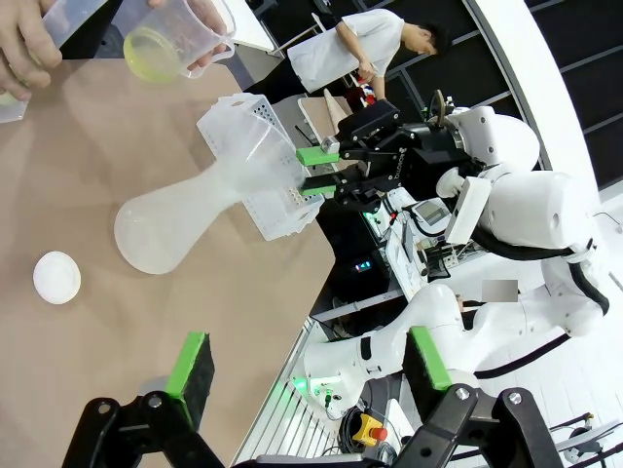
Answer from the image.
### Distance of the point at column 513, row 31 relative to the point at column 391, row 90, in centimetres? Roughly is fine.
174 centimetres.

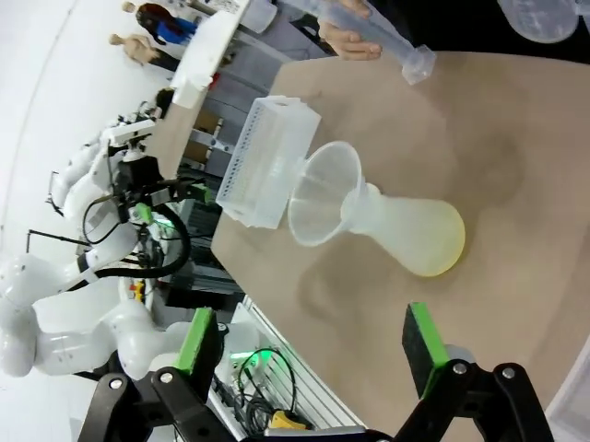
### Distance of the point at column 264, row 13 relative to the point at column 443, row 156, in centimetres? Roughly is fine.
334 centimetres.

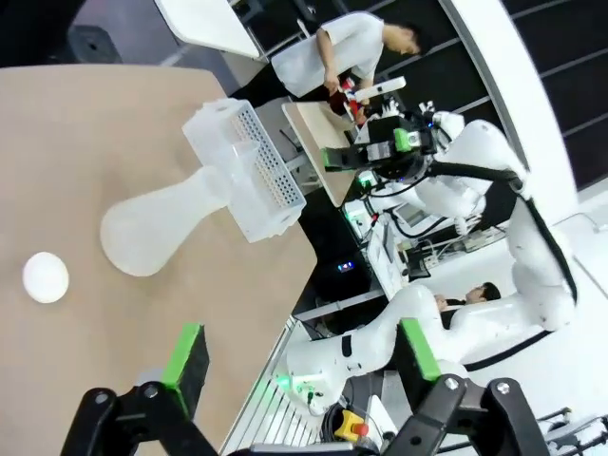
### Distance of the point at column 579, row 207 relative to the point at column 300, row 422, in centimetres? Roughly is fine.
473 centimetres.

